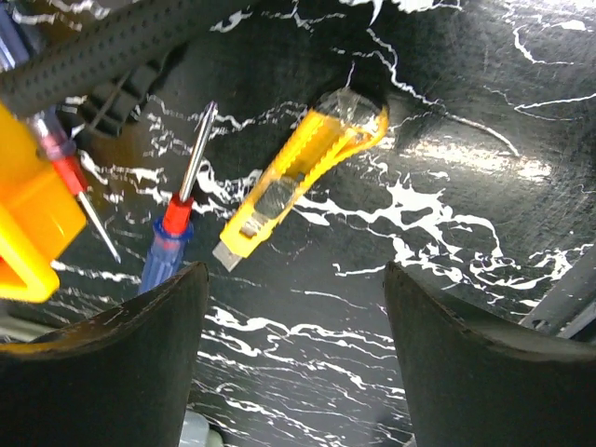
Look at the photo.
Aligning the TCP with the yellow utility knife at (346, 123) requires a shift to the right.
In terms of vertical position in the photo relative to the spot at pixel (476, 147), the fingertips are further down.
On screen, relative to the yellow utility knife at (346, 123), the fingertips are lower.
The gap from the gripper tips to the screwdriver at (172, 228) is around 10.3 cm.
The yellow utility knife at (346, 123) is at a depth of 15.9 cm.
